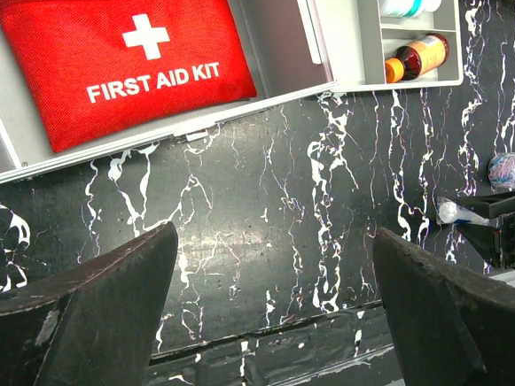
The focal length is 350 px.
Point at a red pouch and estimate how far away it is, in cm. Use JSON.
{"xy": [117, 52], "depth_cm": 27.6}
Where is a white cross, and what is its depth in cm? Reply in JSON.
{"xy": [146, 36], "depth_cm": 28.6}
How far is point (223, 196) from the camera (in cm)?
36.6
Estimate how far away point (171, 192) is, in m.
0.341
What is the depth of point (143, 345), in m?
0.113
